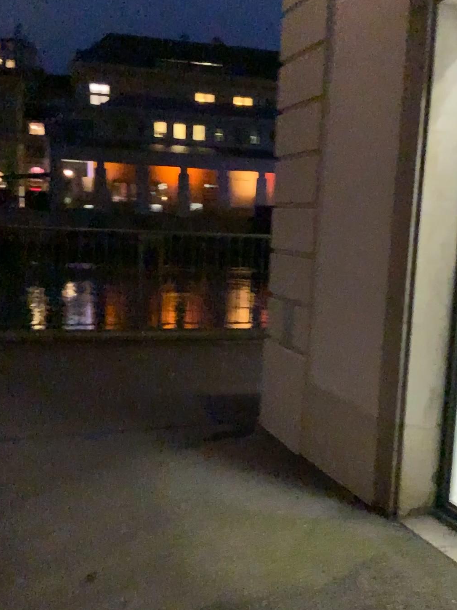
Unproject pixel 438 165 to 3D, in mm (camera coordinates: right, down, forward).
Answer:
(876, -584, 3008)

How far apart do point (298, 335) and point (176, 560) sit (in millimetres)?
1587

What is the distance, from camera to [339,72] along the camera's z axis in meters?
3.63

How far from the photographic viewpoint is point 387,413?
3.17 meters

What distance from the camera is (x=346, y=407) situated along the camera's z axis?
3.51 m

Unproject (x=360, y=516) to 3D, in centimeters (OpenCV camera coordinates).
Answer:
(59, 95, 320)

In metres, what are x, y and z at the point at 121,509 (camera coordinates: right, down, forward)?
(-0.48, 0.92, 3.26)

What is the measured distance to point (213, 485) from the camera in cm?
355

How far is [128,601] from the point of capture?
98.5 inches

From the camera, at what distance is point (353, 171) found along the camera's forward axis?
348 centimetres

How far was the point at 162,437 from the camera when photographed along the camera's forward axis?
14.0 ft

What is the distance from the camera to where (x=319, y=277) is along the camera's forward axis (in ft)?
12.7

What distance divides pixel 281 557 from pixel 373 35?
7.65ft

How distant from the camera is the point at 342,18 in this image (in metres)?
3.64
